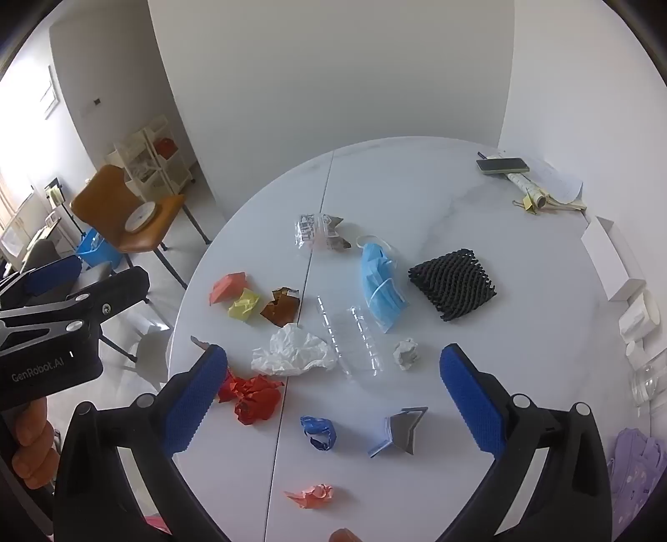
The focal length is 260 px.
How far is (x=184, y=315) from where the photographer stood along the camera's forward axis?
16.69 inches

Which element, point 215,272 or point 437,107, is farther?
point 437,107

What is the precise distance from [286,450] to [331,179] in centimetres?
59.7

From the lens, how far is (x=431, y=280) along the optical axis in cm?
38.7

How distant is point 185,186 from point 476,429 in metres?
2.851

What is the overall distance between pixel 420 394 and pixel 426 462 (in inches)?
3.92

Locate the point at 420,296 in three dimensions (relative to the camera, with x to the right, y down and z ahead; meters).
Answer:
(0.143, 0.036, 0.400)

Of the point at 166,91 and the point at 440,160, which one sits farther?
the point at 166,91

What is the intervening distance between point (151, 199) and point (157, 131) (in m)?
0.640

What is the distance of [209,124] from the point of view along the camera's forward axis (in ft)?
3.547

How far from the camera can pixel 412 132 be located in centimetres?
106.2

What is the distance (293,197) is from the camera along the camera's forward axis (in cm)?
60.0

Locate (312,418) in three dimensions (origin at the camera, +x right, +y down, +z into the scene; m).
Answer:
(-0.026, 0.183, 0.288)

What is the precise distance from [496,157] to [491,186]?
0.178m

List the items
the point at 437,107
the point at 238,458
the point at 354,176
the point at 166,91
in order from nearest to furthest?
1. the point at 238,458
2. the point at 354,176
3. the point at 437,107
4. the point at 166,91

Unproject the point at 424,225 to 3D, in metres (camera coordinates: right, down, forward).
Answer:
(0.189, -0.100, 0.500)

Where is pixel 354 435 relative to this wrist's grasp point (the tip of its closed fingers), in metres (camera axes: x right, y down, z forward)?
(0.028, 0.172, 0.156)

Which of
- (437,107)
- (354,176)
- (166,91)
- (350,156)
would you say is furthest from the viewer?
(166,91)

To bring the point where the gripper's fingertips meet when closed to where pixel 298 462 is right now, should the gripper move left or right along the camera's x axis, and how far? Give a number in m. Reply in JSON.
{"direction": "left", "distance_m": 0.046}

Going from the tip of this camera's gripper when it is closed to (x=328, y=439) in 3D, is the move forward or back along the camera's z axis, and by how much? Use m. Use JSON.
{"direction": "forward", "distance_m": 0.146}

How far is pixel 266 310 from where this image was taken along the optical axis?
398mm

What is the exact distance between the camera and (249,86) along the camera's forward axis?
0.920 m

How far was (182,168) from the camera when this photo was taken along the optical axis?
7.009ft

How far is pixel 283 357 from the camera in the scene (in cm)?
34.2

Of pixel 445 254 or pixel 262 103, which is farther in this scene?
pixel 262 103

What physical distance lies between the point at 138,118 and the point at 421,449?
2.852m

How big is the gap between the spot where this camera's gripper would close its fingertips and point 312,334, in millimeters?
257
